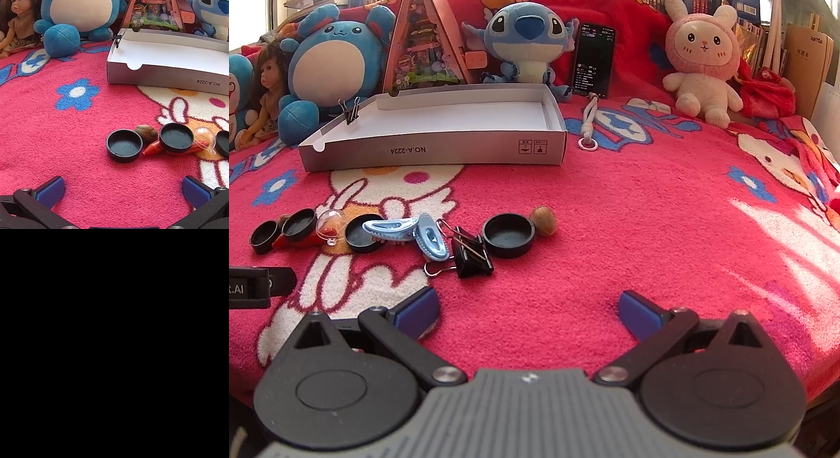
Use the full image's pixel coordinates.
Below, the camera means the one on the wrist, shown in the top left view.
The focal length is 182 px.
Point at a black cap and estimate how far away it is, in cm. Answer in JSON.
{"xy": [124, 146], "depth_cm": 17.2}
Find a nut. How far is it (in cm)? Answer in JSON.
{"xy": [146, 133], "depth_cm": 17.6}
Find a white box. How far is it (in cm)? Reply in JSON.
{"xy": [193, 78], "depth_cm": 23.8}
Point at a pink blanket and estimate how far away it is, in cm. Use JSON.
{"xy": [28, 139], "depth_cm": 18.3}
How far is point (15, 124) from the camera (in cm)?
19.9
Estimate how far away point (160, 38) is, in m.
0.400
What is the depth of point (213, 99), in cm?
24.1
